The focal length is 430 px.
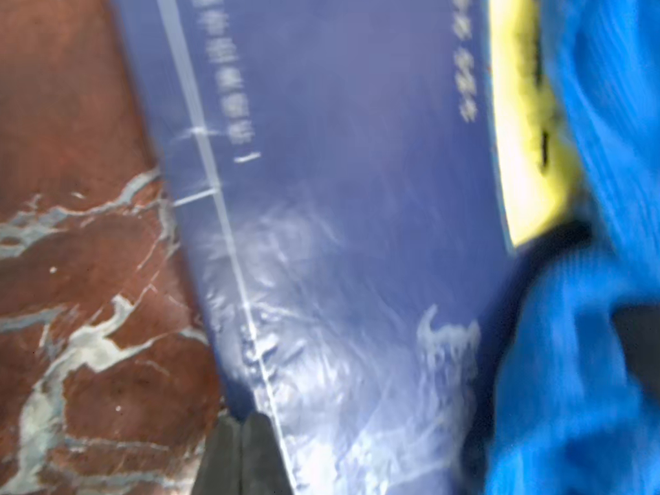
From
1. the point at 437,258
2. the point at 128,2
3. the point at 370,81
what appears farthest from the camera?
the point at 437,258

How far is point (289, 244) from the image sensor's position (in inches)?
3.99

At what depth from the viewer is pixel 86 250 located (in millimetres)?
83

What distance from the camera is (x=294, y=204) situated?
3.92 inches

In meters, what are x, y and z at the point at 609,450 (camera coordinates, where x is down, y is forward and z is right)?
(0.047, 0.136, 0.069)

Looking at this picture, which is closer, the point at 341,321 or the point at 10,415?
the point at 10,415

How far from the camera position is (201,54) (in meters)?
0.083

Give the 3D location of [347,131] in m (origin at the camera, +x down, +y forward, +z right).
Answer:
(-0.025, 0.100, 0.003)

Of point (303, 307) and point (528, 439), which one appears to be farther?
point (528, 439)

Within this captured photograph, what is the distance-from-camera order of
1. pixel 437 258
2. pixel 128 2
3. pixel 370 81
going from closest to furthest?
1. pixel 128 2
2. pixel 370 81
3. pixel 437 258

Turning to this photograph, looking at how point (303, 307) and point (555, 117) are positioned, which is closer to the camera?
point (303, 307)

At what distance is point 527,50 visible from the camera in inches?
4.64

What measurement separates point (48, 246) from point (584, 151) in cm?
12.7

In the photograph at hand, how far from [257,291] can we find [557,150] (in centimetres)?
9.0

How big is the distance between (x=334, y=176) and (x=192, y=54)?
41 mm

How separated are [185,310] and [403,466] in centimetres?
7.3

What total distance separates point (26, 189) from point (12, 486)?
5.7 centimetres

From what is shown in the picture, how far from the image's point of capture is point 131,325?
9.1 cm

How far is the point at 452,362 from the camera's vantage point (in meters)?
0.132

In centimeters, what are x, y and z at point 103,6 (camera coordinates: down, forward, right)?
(-4.5, 7.5, -4.5)

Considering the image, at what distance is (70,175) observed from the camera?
78 mm

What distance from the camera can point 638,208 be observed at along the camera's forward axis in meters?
0.127

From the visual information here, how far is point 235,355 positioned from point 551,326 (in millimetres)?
83
